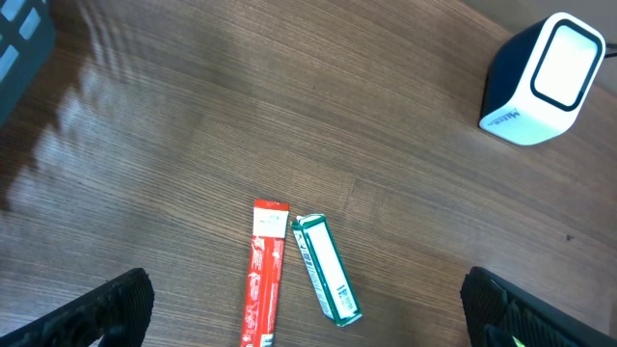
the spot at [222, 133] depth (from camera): 12 inches.
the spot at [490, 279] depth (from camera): 3 inches.
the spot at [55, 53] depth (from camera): 10 inches.
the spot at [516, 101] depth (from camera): 13 inches.
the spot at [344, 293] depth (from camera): 11 inches.
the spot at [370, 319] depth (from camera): 12 inches.
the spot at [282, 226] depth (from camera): 11 inches.
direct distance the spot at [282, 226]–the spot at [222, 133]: 4 inches.
